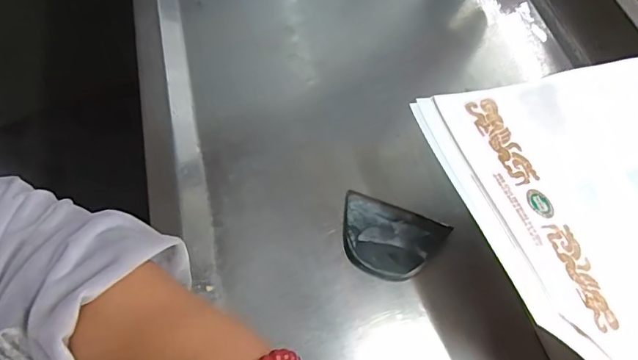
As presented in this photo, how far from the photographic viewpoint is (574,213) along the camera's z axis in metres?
0.345

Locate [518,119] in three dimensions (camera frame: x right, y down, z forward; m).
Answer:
(0.149, -0.045, 0.369)

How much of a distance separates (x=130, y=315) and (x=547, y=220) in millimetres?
260

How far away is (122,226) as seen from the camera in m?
0.296

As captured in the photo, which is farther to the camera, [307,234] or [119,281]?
[307,234]

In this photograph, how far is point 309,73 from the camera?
0.480 metres

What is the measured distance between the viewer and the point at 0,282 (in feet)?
0.861

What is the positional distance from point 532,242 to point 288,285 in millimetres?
167

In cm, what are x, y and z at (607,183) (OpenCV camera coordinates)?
(21.2, 0.2, 36.4)

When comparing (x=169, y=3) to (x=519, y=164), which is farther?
(x=169, y=3)

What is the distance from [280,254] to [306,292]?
34mm

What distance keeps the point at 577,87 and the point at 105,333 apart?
371 millimetres

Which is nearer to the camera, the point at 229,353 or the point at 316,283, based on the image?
the point at 229,353

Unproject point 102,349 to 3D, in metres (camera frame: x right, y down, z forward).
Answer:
(-0.112, 0.088, 0.257)

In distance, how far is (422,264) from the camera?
1.217ft

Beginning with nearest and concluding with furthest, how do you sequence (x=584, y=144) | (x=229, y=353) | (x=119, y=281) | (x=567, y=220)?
(x=229, y=353), (x=119, y=281), (x=567, y=220), (x=584, y=144)

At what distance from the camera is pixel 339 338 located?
0.349 meters

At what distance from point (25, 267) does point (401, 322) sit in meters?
0.239

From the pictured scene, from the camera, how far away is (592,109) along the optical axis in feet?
1.261

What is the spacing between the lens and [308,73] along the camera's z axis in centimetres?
47.9

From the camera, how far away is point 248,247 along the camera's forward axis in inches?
14.69

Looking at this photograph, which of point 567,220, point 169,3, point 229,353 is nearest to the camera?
point 229,353

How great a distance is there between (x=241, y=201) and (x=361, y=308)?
12.4 centimetres
